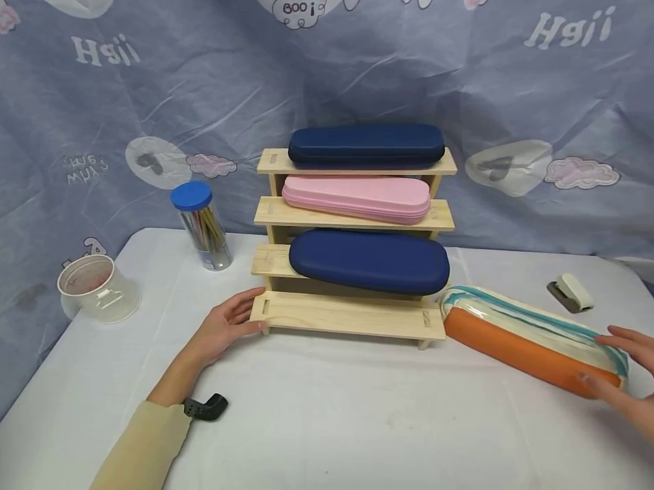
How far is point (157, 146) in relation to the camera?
0.55m

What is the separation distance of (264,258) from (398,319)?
0.23 meters

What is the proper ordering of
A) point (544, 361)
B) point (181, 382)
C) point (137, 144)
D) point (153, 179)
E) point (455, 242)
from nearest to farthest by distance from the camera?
1. point (181, 382)
2. point (544, 361)
3. point (137, 144)
4. point (153, 179)
5. point (455, 242)

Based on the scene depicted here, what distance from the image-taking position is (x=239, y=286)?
2.101 ft

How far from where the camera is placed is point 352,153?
0.48 m

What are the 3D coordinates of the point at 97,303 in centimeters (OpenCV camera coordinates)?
(-38.4, 11.1, 49.0)

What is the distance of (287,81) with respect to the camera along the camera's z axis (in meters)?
0.47

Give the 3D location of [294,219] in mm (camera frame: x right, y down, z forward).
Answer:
(-52, -46, 506)

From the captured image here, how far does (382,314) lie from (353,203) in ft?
0.65

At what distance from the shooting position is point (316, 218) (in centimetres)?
50.5

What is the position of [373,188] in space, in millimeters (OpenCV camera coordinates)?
(67, -93, 492)

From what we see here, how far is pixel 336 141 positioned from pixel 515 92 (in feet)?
0.79

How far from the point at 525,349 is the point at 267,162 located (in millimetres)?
480

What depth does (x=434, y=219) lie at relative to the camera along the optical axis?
1.670 feet

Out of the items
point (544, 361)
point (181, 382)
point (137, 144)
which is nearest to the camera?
point (181, 382)

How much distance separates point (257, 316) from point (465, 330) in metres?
0.32

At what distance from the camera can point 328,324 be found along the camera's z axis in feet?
1.63

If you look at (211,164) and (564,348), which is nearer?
(564,348)

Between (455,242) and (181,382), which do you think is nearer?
(181,382)

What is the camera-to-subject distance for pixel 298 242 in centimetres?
50.6

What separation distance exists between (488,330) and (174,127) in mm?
607

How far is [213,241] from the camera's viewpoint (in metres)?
0.64

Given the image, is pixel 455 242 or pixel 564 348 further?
pixel 455 242
